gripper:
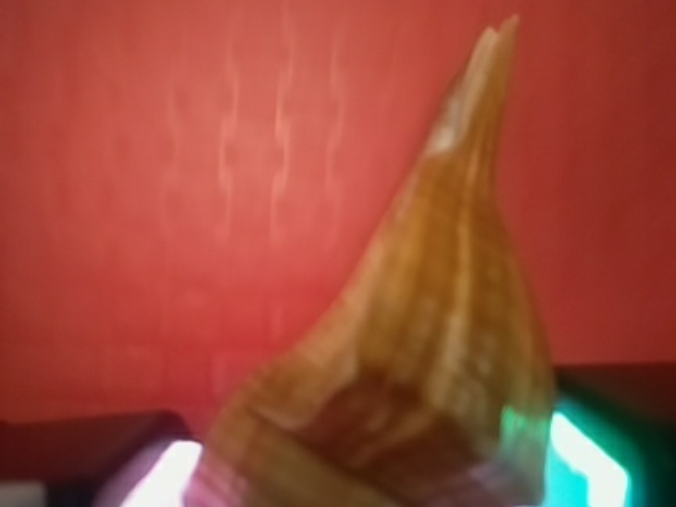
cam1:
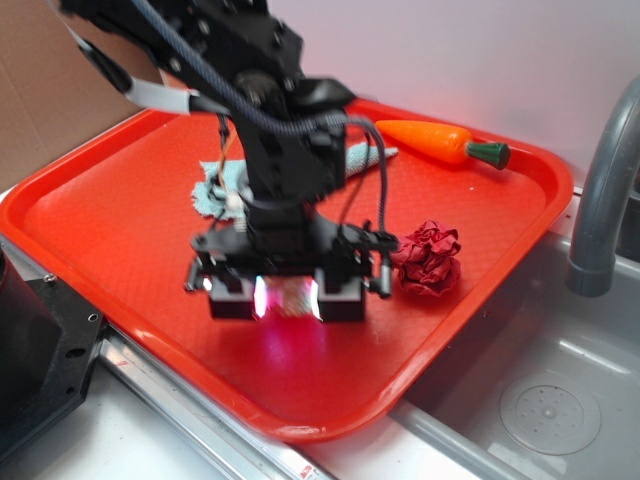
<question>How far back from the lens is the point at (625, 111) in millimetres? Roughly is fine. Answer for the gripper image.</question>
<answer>92 mm</answer>
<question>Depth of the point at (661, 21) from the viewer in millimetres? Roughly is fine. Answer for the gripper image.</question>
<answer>94 mm</answer>
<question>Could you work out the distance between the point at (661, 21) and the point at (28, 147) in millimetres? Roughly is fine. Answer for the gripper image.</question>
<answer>117 mm</answer>
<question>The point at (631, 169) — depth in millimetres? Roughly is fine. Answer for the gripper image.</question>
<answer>92 mm</answer>
